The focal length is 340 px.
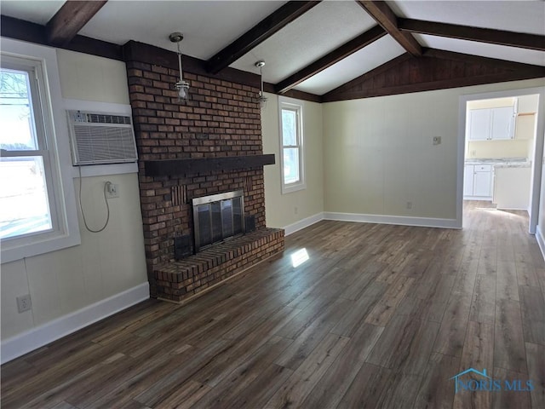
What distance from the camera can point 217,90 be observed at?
3988 mm

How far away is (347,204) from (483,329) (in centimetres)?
409

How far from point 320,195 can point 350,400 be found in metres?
4.96

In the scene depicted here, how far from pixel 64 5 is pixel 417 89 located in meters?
4.96

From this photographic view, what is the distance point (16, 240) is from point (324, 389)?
228cm

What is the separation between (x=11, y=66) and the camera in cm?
237

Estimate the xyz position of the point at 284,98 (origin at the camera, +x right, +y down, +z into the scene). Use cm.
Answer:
(19, -165, 534)

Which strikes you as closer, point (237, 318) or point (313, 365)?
point (313, 365)

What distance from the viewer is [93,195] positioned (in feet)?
9.35

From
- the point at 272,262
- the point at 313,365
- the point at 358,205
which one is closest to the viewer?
the point at 313,365

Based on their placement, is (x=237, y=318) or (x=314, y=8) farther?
(x=314, y=8)

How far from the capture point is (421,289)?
325 cm

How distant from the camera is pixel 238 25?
3.30 meters

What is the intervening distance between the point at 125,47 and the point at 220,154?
147 centimetres

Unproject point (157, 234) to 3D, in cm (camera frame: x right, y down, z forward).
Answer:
(-110, 29, 330)

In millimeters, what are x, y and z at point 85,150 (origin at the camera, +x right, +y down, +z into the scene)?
(-1490, -431, 2738)

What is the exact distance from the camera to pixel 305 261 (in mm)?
4215

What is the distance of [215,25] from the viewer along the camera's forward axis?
3150 mm

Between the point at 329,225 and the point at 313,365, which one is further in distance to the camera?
the point at 329,225

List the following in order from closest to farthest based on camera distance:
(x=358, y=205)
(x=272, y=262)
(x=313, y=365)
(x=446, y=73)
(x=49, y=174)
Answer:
(x=313, y=365) < (x=49, y=174) < (x=272, y=262) < (x=446, y=73) < (x=358, y=205)

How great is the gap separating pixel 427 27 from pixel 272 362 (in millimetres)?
3863

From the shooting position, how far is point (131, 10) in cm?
261

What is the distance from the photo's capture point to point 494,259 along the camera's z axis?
3.98 meters
